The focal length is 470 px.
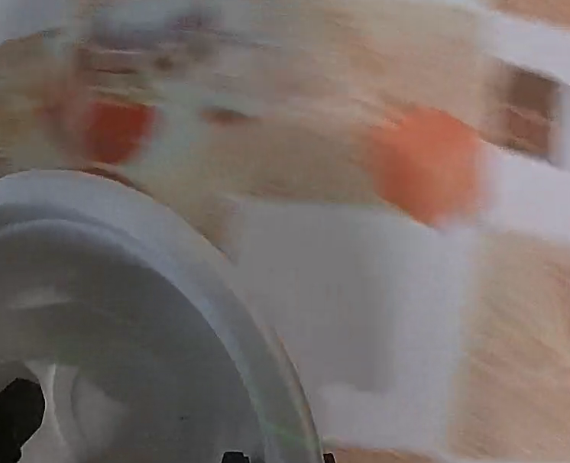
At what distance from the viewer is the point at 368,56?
0.121 meters

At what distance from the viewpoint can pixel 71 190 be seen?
3.58 inches

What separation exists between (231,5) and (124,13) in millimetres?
36

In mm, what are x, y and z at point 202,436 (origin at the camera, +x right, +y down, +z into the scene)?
(-23, 57, 121)

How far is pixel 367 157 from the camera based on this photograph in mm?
119

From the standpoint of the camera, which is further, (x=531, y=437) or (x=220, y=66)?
(x=220, y=66)

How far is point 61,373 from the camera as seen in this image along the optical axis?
0.128m

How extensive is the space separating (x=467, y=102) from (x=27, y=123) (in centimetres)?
13.6

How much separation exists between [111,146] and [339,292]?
0.259 feet

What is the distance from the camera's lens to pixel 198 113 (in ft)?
0.423

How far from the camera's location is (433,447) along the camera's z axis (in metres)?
0.112

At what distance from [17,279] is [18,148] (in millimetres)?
52

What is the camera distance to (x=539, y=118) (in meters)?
0.111

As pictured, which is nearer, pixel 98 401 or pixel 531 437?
pixel 531 437

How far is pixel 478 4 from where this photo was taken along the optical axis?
0.115 m

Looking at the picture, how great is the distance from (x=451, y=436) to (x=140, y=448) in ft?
0.297

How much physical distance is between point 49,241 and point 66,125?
47 millimetres

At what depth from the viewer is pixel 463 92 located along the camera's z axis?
11.5 cm

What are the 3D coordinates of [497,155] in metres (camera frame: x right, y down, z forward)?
(0.054, -0.022, 0.113)

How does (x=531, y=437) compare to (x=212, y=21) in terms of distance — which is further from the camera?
(x=212, y=21)

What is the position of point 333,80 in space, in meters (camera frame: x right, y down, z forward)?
(0.013, -0.041, 0.122)
